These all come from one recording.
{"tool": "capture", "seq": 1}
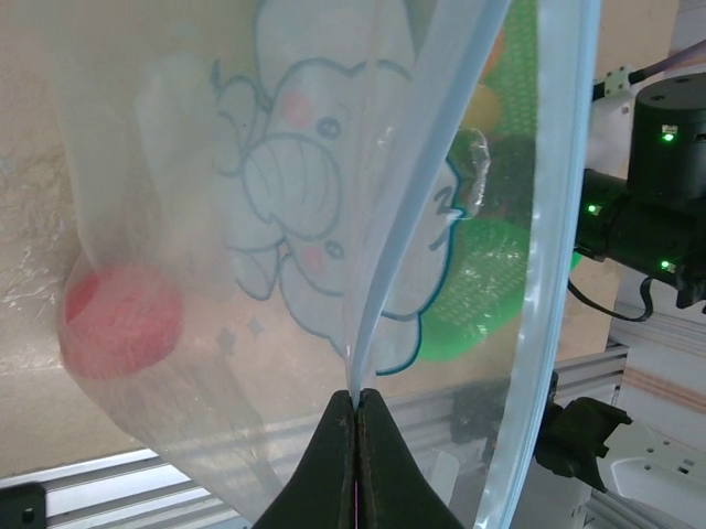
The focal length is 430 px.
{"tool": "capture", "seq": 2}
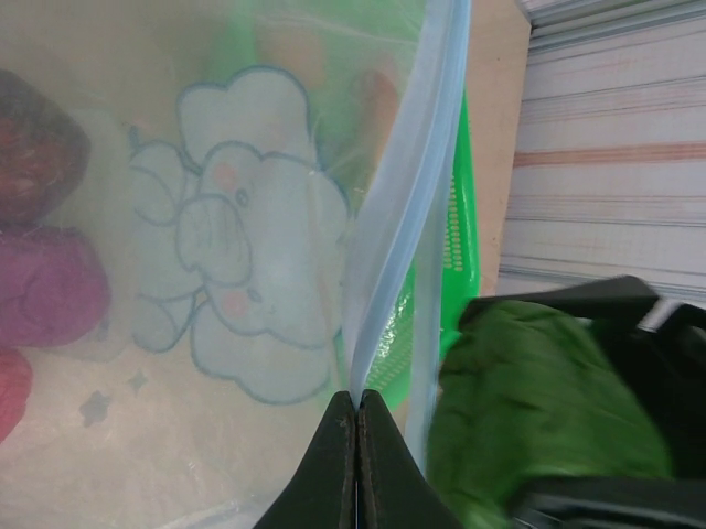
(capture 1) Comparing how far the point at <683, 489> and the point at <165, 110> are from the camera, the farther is the point at <683, 489>.
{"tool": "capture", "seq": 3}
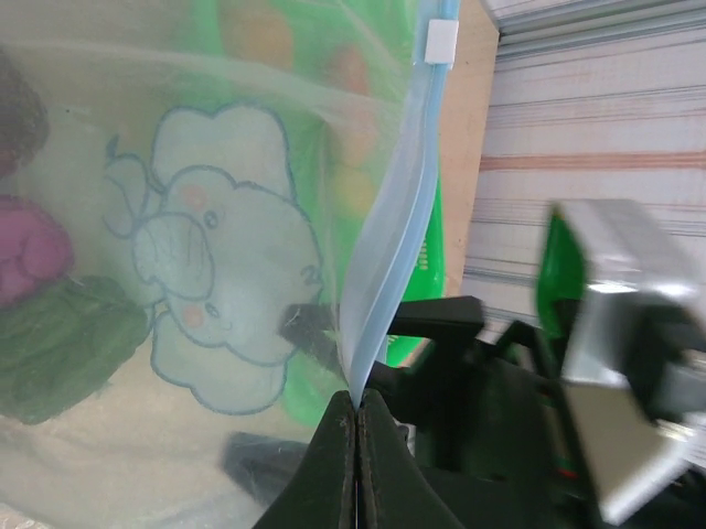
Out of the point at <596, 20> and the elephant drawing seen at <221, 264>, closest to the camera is the elephant drawing seen at <221, 264>.
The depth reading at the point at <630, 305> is 9.7 centimetres.
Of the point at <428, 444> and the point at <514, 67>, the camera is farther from the point at <514, 67>.
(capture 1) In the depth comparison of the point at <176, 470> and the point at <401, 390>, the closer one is the point at <176, 470>.
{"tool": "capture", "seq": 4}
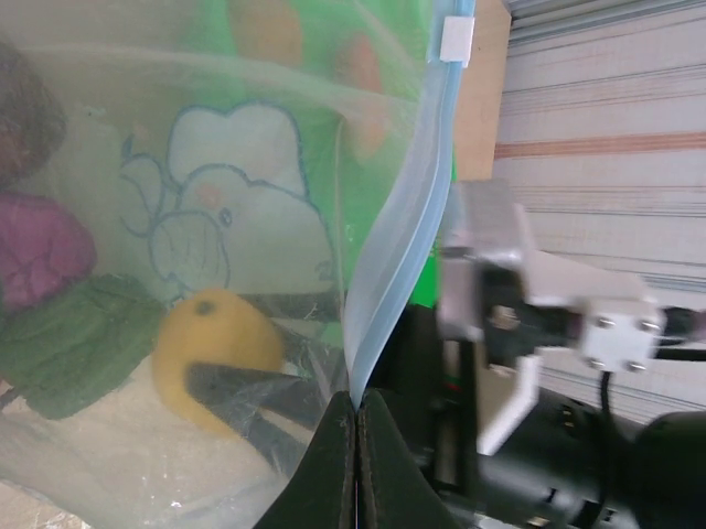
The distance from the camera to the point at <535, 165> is 81.1 centimetres.
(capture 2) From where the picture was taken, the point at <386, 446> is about 7.0 centimetres away.
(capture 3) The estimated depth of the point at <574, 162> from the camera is 77.0 centimetres.
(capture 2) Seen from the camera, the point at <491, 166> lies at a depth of 72.2 centimetres.
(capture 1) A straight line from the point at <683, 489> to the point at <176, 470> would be 45.0 centimetres long.
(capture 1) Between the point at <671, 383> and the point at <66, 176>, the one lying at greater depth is the point at <671, 383>.
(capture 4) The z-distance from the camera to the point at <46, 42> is 23.8 centimetres.
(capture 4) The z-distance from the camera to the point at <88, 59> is 24.8 centimetres.
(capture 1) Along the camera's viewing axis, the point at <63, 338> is 28.6 centimetres out.
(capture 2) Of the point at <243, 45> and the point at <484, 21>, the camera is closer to the point at <243, 45>.
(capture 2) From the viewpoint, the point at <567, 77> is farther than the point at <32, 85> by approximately 55.0 centimetres.
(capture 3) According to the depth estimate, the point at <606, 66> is 75.2 centimetres from the camera.
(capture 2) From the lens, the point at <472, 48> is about 63.4 centimetres away.
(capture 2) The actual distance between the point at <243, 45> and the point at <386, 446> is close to 33.3 centimetres.
